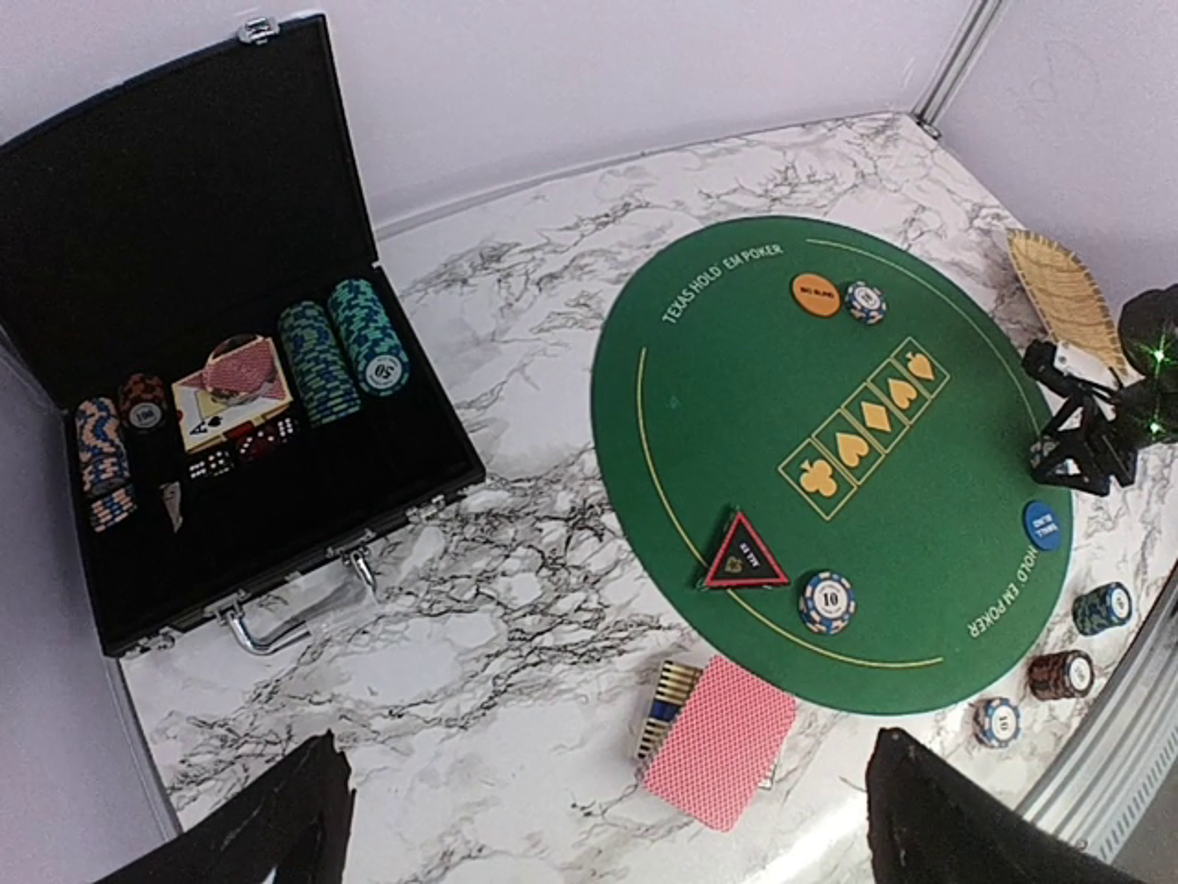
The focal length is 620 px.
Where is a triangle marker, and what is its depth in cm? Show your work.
Position in the image: (742, 562)
Edges: (741, 512), (746, 586)
Apparent span = sqrt((746 - 741)^2 + (586 - 512)^2) = 74 px
True span: about 5.2 cm
Depth = focal length * true span / apparent span = 620 * 5.2 / 74 = 43.6 cm
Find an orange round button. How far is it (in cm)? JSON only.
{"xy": [816, 293], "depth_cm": 55.1}
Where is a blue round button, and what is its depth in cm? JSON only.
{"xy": [1040, 523], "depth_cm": 47.0}
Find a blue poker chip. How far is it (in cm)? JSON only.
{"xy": [829, 597], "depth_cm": 41.2}
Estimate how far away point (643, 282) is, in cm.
52.8
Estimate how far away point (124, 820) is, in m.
0.29
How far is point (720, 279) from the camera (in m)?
0.54
